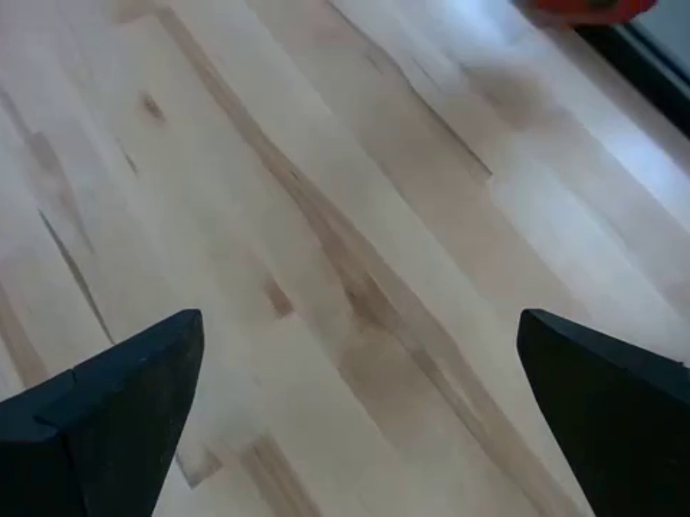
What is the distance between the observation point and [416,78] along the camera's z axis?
1.007 feet

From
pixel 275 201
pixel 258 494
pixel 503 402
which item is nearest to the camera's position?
pixel 258 494

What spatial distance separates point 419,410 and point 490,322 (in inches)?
2.44

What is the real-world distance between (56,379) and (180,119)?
240mm

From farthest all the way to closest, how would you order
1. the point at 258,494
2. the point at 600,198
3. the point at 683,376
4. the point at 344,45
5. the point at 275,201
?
the point at 344,45 > the point at 600,198 > the point at 275,201 > the point at 258,494 > the point at 683,376

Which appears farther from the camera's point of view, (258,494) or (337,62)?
(337,62)

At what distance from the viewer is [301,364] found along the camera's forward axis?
0.782 ft

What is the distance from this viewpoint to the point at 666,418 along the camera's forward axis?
2.71 inches

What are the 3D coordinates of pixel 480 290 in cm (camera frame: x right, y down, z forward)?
(7.5, 1.8, 26.1)

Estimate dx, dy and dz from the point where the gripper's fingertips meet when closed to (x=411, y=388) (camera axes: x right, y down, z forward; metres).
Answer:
(0.027, 0.047, 0.130)

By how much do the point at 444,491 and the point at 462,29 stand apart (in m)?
0.290

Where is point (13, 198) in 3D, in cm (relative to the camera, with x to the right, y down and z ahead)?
(-18.6, -3.4, 25.4)

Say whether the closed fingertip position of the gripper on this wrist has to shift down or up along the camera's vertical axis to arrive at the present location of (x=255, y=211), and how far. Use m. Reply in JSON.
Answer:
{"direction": "up", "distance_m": 0.045}

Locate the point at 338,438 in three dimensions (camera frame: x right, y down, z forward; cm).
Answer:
(-0.3, 8.8, 22.8)

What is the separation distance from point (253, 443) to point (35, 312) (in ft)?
0.431

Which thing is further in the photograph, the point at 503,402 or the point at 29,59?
the point at 29,59

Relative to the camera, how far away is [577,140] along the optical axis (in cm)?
30.2

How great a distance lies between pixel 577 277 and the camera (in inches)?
10.61

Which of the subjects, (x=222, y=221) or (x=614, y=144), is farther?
(x=614, y=144)

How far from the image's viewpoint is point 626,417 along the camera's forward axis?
7.7cm

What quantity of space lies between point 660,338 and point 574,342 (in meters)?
0.218

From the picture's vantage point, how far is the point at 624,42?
31.6 cm

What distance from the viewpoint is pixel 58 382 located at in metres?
0.069

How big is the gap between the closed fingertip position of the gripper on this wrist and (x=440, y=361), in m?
0.147

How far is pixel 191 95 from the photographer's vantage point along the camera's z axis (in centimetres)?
28.7

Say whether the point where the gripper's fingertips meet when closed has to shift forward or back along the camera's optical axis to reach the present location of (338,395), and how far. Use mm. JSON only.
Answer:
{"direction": "forward", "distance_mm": 126}

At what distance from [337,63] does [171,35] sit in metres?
0.110
